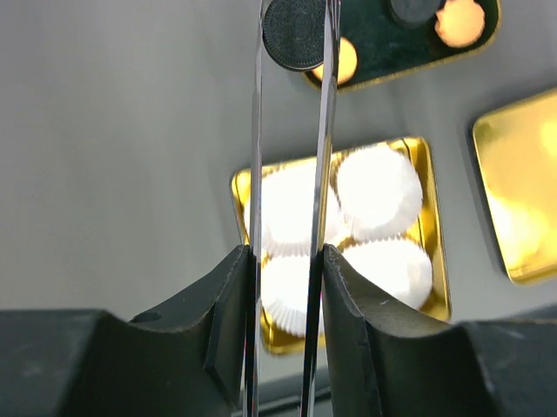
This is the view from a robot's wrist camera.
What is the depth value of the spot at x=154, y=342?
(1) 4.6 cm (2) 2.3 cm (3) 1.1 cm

1

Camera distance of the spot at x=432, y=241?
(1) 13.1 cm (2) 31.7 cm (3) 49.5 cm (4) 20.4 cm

2

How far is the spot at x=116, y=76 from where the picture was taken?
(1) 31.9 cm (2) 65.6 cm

1

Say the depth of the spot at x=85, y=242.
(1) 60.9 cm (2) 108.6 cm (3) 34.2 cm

3

